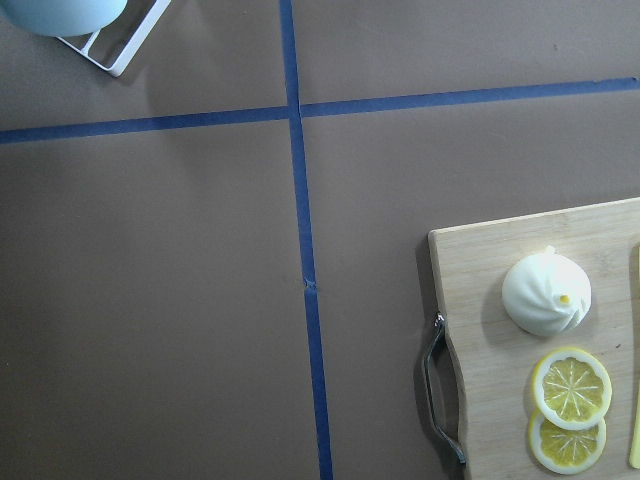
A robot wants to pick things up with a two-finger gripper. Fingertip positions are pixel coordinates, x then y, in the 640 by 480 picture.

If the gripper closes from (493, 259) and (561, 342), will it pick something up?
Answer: Yes

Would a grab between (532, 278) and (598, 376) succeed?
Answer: No

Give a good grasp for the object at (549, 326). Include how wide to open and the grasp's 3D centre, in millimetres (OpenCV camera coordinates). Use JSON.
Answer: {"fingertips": [[526, 346], [551, 239]], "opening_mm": 81, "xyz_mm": [161, 37, 342]}

